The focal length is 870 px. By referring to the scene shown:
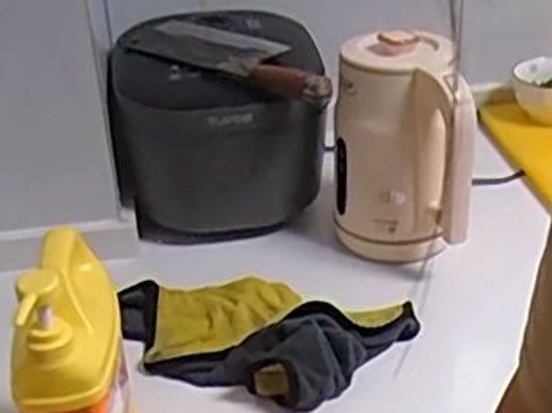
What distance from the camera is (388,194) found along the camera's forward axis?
1007mm

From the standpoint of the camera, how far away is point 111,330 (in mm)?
677

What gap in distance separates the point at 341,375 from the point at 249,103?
33.1 cm

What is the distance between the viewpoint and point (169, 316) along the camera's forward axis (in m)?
0.963

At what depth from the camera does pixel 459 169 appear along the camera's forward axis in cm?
94.7

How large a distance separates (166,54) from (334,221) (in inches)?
12.07

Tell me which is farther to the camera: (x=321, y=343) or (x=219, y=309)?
(x=219, y=309)

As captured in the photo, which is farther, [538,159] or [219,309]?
[538,159]

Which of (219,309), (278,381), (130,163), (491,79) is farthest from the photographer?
(491,79)

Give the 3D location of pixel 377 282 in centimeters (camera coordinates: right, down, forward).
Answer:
(14.9, 11.1, 126.2)

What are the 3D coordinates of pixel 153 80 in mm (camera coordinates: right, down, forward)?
(-145, -150, 1043)

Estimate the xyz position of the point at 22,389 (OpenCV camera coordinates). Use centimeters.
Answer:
(-18.1, 13.1, 63.4)

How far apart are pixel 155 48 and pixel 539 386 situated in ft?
2.804

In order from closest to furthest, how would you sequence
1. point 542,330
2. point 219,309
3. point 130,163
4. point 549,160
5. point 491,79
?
point 542,330, point 219,309, point 130,163, point 549,160, point 491,79

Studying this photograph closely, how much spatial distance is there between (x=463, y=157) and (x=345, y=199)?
0.179 m

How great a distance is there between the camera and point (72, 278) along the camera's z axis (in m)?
0.689

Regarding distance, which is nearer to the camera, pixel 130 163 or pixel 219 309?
pixel 219 309

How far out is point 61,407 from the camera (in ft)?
2.087

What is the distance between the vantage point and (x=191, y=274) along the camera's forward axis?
1173 millimetres

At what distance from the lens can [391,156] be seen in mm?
987

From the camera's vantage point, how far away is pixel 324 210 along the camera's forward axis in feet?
3.754

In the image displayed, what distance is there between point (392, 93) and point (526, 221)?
1.234 ft

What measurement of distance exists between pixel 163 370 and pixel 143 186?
302mm
